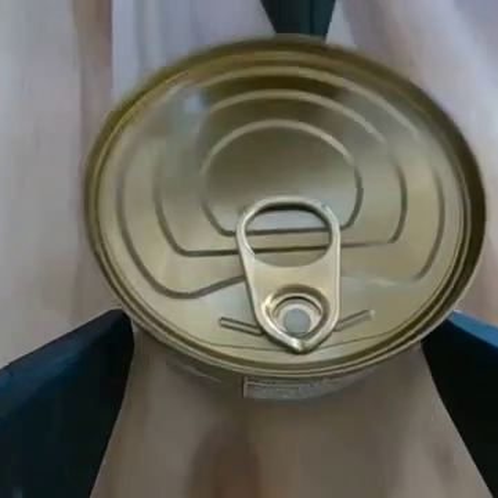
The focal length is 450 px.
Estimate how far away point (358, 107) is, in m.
0.098
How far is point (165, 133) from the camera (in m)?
0.096
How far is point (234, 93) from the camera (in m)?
0.099
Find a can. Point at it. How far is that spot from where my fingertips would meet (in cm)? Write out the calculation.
Where the fingertips would meet: pixel (285, 324), depth ≈ 10.9 cm
Can: pixel (281, 220), depth ≈ 9.0 cm
Forward = object depth - fingertip depth = 9.0 - 10.9 = -1.9 cm
Right of the fingertips ≈ -0.3 cm
Down from the fingertips ≈ -2.4 cm
Total distance = sqrt(forward^2 + right^2 + down^2) = sqrt((-1.9)^2 + (-0.3)^2 + (-2.4)^2) = 3.1 cm
